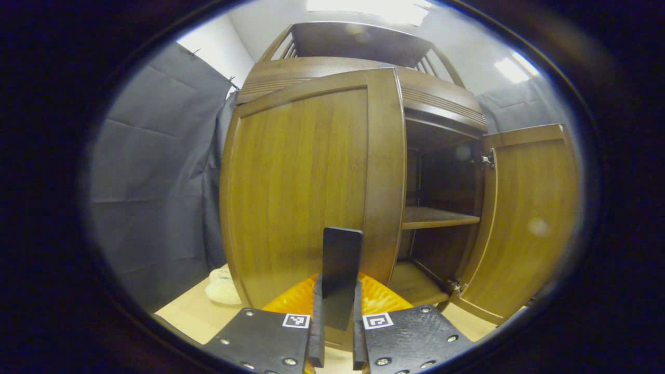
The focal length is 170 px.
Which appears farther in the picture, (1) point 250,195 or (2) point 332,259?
(1) point 250,195

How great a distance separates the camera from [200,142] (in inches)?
26.50

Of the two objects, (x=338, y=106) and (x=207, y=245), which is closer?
(x=338, y=106)

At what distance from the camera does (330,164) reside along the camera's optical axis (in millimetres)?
159

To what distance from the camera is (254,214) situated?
19.0cm

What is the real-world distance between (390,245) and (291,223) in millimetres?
105

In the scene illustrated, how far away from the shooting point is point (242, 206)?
0.197m

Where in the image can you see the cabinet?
(364, 70)

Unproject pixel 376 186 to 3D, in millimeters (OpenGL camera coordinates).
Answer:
(39, 3, -141)

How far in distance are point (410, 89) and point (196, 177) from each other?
98.3cm

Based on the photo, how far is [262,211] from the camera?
0.186 meters

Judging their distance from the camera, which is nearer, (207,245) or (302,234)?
(302,234)

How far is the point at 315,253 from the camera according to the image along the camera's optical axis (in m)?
0.160

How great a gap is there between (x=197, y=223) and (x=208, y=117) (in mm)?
689

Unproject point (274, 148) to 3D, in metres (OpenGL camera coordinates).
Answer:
(-0.068, 0.055, -0.182)

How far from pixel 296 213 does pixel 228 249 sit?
0.495 ft

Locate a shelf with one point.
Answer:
[439, 218]

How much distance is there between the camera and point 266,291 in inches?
7.29

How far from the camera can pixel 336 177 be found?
157 mm
